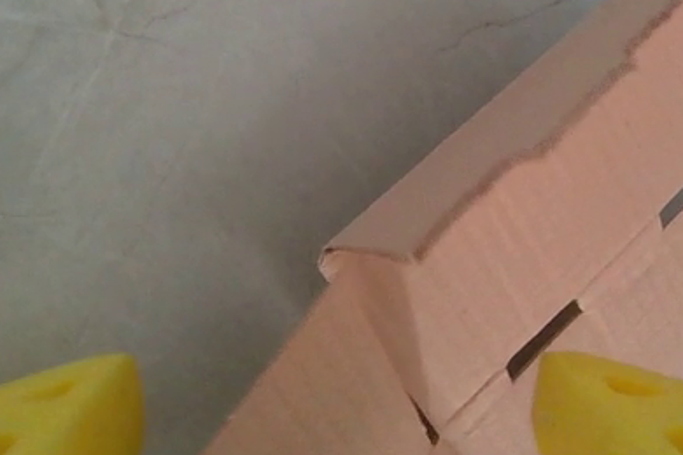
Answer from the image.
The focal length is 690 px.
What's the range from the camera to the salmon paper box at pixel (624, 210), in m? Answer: ~0.135 m
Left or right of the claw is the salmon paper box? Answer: right
